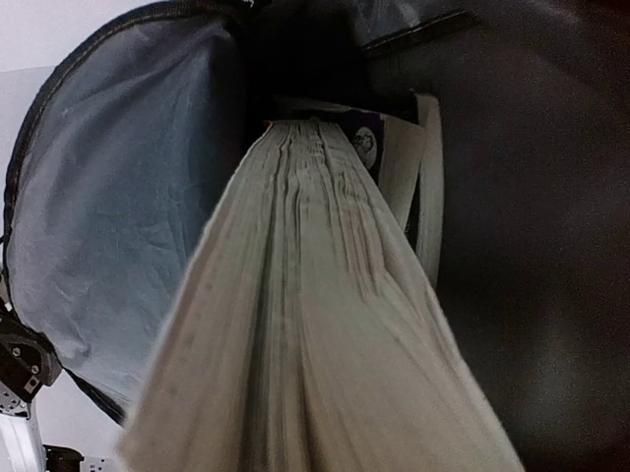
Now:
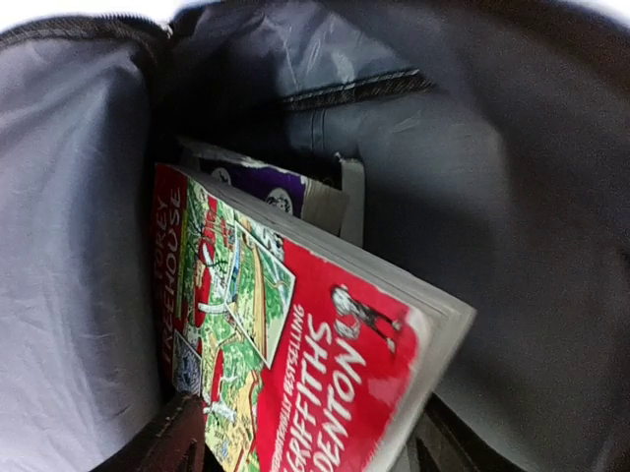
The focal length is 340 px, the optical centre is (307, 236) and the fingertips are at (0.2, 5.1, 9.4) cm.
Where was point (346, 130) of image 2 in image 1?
[418, 68]
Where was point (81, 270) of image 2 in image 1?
[200, 197]
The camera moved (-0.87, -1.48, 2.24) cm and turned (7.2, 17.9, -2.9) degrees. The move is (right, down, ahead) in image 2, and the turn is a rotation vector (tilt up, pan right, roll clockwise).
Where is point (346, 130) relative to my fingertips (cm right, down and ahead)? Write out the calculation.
Match in image 1: (418, 68)
Lens distortion: too large to triangulate
Depth ≈ 16.2 cm
Right of the camera ≈ 1.9 cm
Down from the camera ≈ -5.3 cm
Offset = (right, down, depth) - fingertips = (1.9, -5.3, 16.2) - (0.2, 5.1, 9.4) = (1.7, -10.4, 6.8) cm
Between the fingers? no
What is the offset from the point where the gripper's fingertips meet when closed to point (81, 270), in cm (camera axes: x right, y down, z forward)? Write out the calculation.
Match in image 1: (200, 197)
Lens distortion: too large to triangulate
Depth ≈ 10.9 cm
Right of the camera ≈ -8.6 cm
Down from the camera ≈ 1.3 cm
Offset = (right, down, depth) - fingertips = (-8.6, 1.3, 10.9) - (0.2, 5.1, 9.4) = (-8.8, -3.8, 1.5) cm
Between the fingers? no
